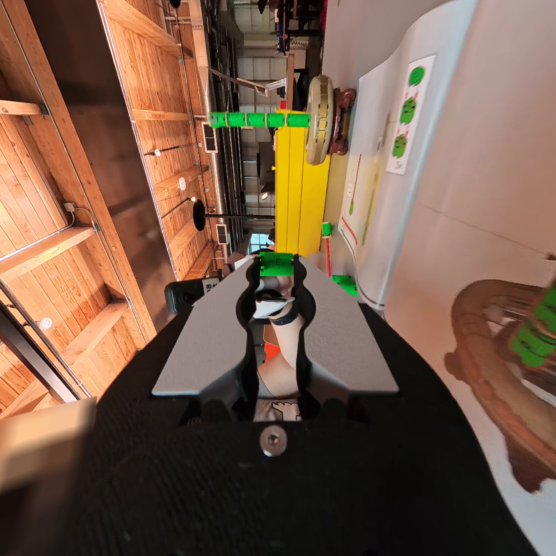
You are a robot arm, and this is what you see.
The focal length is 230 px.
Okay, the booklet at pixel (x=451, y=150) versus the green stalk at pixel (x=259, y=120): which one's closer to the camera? Looks like the booklet.
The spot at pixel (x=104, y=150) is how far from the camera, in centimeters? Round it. I'd estimate 276 centimeters.
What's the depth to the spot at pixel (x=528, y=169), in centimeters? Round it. 8 centimeters, roughly.
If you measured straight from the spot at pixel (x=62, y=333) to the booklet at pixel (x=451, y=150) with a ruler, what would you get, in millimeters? It comes to 4083 millimeters.
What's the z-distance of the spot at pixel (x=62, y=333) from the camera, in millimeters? Approximately 2964 millimeters.
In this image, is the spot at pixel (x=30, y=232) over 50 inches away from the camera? yes
